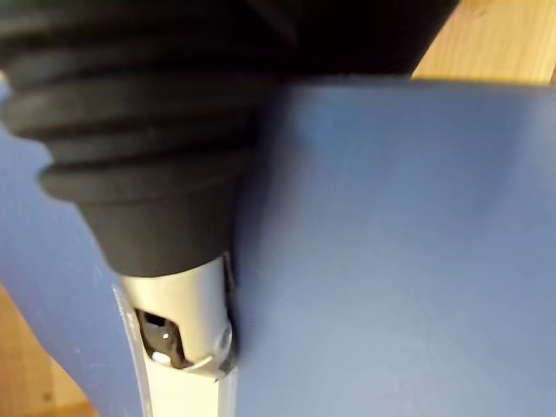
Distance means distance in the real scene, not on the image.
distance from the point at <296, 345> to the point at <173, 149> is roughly 3 in
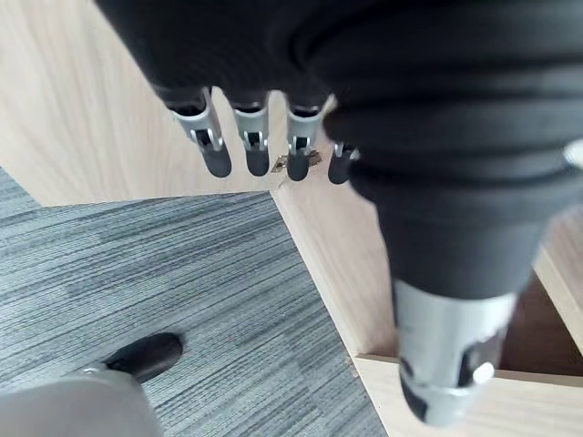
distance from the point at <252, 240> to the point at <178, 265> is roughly 6 in
